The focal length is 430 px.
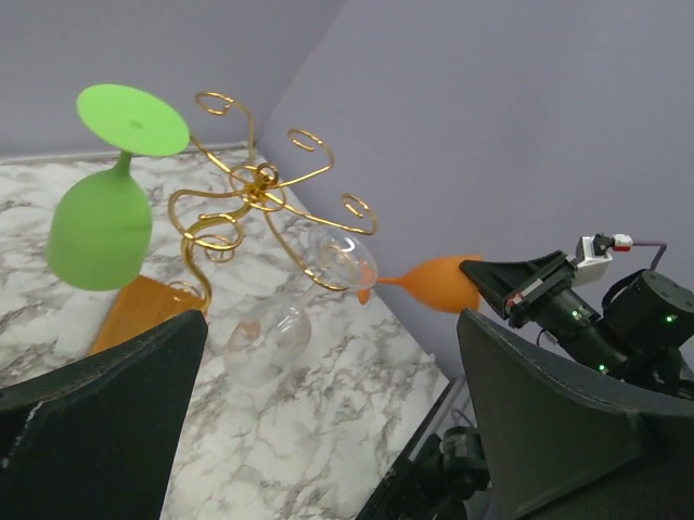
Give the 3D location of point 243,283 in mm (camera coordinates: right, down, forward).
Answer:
(-187, 32, 744)

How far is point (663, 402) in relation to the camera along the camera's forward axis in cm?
7.0

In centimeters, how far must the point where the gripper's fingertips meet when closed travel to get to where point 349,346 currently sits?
67.3

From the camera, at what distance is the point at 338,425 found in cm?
68.0

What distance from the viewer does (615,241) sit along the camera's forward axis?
1.654 ft

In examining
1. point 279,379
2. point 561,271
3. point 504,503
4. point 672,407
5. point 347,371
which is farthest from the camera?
point 347,371

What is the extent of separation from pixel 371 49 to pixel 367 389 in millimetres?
666

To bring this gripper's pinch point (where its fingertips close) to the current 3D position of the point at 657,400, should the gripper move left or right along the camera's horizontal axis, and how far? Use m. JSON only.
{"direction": "right", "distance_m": 0.059}

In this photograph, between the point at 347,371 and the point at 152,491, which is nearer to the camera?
the point at 152,491

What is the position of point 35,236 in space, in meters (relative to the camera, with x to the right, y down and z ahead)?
(-0.428, -0.039, 0.570)

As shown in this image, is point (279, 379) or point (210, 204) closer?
point (279, 379)

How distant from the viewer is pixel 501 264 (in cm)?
53.7

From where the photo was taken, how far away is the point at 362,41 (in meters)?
0.858

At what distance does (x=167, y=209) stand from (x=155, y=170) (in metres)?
0.098

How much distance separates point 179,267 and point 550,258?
21.47 inches

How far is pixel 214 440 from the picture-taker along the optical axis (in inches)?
21.56

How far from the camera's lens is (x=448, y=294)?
560 millimetres

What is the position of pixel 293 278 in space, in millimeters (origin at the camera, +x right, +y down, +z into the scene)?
(-111, 27, 828)

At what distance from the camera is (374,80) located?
86.8 centimetres

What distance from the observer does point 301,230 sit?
94.2 centimetres

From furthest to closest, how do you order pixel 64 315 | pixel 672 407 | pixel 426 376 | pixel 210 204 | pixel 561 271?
pixel 426 376, pixel 210 204, pixel 64 315, pixel 561 271, pixel 672 407

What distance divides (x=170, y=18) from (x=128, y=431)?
69.9 cm

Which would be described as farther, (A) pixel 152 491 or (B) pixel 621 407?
(A) pixel 152 491

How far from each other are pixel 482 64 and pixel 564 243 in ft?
1.164

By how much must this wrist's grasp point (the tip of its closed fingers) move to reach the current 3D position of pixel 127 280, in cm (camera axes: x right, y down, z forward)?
(-20.8, -0.5, 25.8)

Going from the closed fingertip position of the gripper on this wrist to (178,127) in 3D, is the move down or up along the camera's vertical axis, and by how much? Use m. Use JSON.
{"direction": "up", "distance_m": 0.128}

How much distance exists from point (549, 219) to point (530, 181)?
0.252 feet
